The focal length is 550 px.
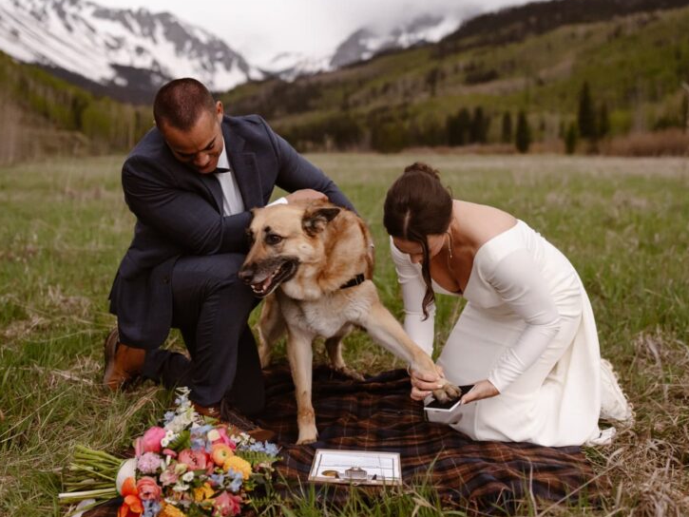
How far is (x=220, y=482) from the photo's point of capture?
2.57 metres

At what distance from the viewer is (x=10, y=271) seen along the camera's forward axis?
651cm

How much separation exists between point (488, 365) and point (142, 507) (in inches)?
92.1

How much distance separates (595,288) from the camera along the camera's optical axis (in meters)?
6.06

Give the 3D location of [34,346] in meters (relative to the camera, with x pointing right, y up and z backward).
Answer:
(-2.52, -0.71, -4.45)

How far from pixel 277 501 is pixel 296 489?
19 cm

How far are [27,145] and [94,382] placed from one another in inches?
1670

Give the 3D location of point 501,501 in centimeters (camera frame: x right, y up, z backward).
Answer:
(79, -122, -276)

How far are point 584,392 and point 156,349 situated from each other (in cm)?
302

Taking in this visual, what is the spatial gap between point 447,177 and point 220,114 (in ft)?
54.7

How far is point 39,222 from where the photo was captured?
956 cm

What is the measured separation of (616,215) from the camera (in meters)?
9.46

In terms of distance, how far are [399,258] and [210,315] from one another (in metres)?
1.35

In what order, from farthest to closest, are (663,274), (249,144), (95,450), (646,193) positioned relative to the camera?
(646,193), (663,274), (249,144), (95,450)

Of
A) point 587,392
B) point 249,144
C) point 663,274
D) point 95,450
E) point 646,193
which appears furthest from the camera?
point 646,193

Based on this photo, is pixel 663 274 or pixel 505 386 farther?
pixel 663 274

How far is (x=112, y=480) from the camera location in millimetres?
2836

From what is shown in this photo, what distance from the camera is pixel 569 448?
3.32m

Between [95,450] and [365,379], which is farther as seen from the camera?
[365,379]

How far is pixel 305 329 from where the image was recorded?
3.90 meters

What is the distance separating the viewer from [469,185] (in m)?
15.6

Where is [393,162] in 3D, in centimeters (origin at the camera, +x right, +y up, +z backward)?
(314, 610, -3489)

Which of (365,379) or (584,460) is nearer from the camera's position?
(584,460)
